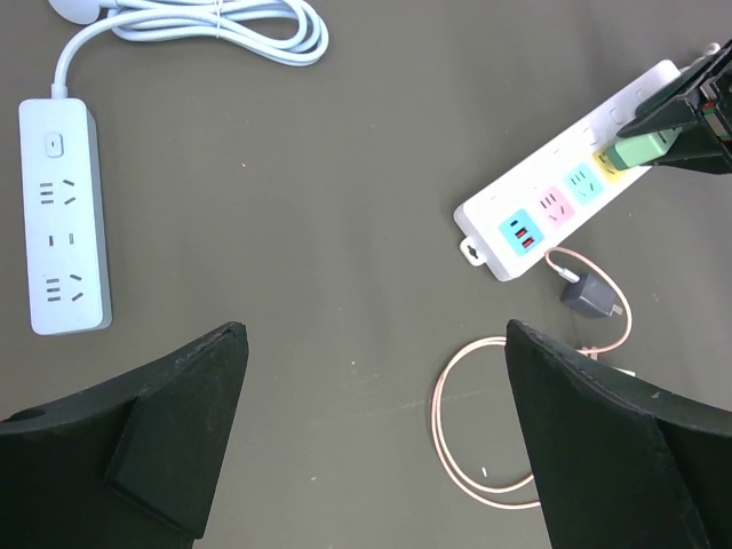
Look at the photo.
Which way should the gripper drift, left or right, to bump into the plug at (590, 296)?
right
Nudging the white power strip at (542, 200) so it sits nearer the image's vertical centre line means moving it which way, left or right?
left
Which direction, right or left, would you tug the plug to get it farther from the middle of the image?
right
